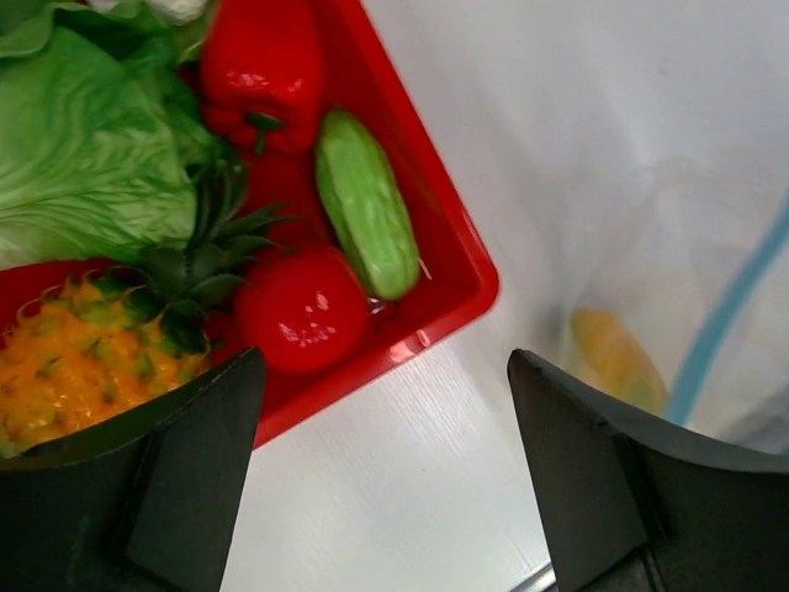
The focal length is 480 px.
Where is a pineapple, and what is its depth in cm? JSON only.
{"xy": [114, 339], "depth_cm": 22.5}
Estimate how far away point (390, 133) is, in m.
0.276
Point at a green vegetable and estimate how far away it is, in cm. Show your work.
Position in the image: (358, 185)
Endpoints: (331, 112), (397, 299)
Span in pixels = sqrt((397 - 331)^2 + (299 - 112)^2) = 198 px
True span: about 12.3 cm
Distance = focal length * true span / span in pixels = 480 * 12.3 / 198 = 29.8 cm
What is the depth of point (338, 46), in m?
0.271
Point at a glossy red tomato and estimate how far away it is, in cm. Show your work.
Position in the image: (302, 311)
Endpoints: (241, 332), (362, 291)
Span in pixels = sqrt((362 - 241)^2 + (332 - 291)^2) = 128 px
True span: about 7.2 cm
Distance = focal length * true span / span in pixels = 480 * 7.2 / 128 = 27.0 cm
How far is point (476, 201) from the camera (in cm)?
35.4
